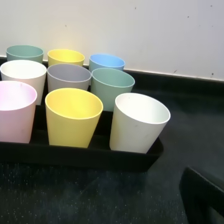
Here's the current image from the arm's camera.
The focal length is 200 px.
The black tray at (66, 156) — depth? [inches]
Roughly 10.6 inches.
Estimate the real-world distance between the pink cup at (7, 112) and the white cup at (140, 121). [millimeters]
Roughly 163 millimeters.
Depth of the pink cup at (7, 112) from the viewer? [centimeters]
Roughly 21.6 centimeters.
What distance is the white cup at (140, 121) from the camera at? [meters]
Roughly 0.265 meters.
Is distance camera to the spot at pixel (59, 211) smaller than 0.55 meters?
Yep.
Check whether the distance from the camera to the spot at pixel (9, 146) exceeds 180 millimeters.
Yep.
